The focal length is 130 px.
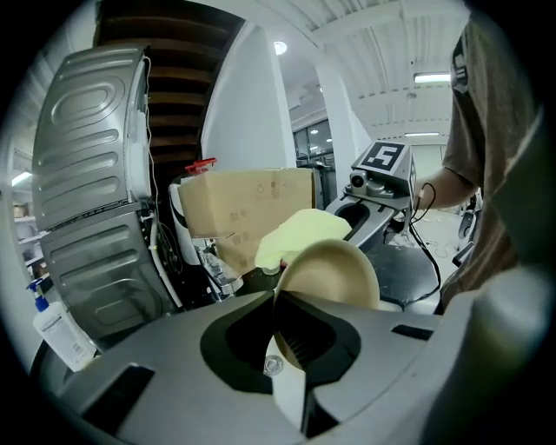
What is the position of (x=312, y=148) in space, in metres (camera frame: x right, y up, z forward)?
(1.429, 3.126, 4.930)

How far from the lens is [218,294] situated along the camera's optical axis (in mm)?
275

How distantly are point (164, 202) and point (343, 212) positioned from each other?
74.97 inches

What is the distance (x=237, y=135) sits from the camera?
41.11 inches

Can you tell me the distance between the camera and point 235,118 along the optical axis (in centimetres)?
99.3

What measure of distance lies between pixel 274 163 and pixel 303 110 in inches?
211.21

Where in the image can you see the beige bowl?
(335, 274)

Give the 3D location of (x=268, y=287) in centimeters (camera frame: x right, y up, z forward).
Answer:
(-2.4, -17.2, 33.1)

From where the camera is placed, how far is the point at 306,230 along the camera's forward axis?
0.14 metres

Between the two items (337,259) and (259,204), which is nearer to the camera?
(337,259)

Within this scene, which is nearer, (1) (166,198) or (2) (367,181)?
(2) (367,181)

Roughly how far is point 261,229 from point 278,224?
85 mm

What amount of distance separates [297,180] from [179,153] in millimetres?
1784

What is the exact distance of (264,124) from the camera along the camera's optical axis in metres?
0.80

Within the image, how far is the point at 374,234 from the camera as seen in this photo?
5.25 inches

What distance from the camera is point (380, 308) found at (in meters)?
0.20

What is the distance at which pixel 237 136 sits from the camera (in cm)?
104.9
